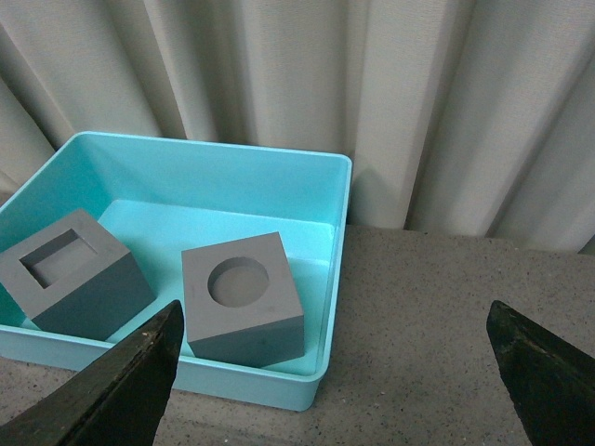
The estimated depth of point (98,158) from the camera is 17.5 in.
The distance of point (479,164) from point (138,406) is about 15.8 in.
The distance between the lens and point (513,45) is 12.2 in.
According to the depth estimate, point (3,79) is 15.9 in from the camera.
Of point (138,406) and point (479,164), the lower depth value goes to point (138,406).
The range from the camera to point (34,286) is 12.0 in.
